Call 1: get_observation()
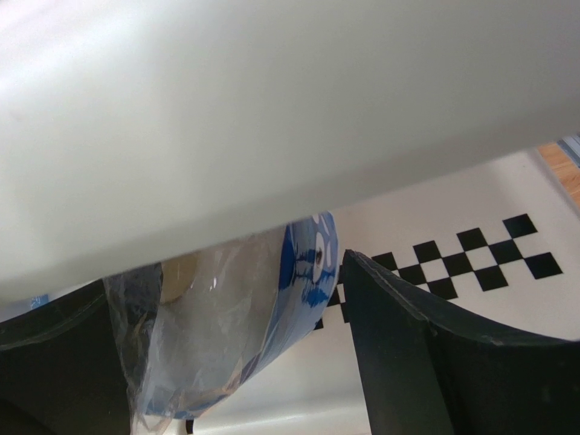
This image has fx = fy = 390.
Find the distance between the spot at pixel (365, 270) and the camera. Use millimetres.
around 120 mm
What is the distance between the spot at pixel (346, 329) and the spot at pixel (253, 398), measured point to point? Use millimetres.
around 64 mm
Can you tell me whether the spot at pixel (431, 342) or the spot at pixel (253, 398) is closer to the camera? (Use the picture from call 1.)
the spot at pixel (431, 342)
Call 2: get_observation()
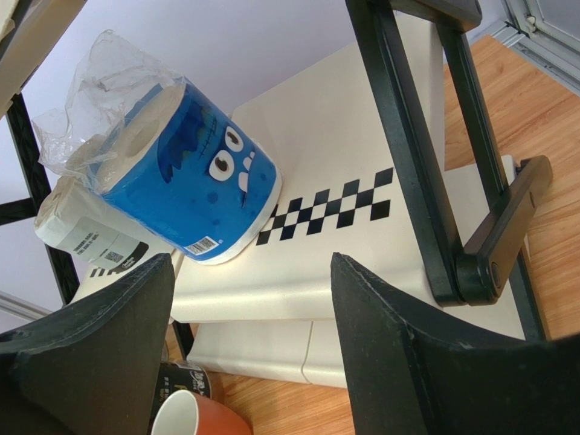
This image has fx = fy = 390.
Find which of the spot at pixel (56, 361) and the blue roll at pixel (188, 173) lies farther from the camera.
the blue roll at pixel (188, 173)
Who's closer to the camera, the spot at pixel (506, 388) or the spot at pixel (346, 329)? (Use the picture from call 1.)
the spot at pixel (506, 388)
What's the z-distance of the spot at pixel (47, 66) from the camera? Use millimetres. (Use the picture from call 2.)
around 561 mm
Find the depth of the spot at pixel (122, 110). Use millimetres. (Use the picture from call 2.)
around 242 mm
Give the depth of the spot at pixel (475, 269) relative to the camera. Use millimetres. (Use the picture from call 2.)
around 181 mm
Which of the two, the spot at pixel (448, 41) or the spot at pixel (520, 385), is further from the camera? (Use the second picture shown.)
the spot at pixel (448, 41)
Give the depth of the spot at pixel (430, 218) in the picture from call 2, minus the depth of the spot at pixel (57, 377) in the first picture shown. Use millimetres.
118 mm
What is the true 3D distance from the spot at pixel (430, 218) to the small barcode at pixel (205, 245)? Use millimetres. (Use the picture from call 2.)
around 164 mm
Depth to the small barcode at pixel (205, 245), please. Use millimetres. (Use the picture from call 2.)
around 287 mm
